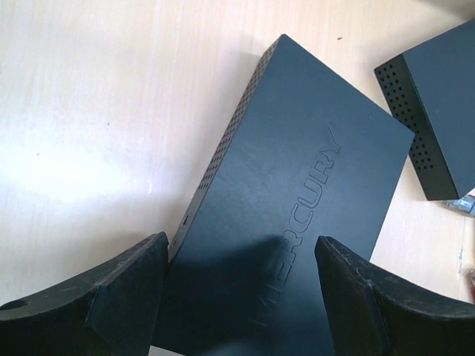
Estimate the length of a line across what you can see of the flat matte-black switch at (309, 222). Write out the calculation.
True size ~ 10.1 cm
Edges: (200, 183), (374, 245)
Size in the image = sqrt((374 - 200)**2 + (245 - 183)**2) = 185 px
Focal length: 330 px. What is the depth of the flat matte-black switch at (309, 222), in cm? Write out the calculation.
Distance from the camera = focal length * true size / size in the image = 330 * 10.1 / 185 = 18.0 cm
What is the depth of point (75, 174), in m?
0.15
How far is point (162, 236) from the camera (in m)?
0.14
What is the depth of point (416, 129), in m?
0.21
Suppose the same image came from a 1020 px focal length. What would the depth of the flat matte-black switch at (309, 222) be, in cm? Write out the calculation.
Distance from the camera = focal length * true size / size in the image = 1020 * 10.1 / 185 = 55.7 cm
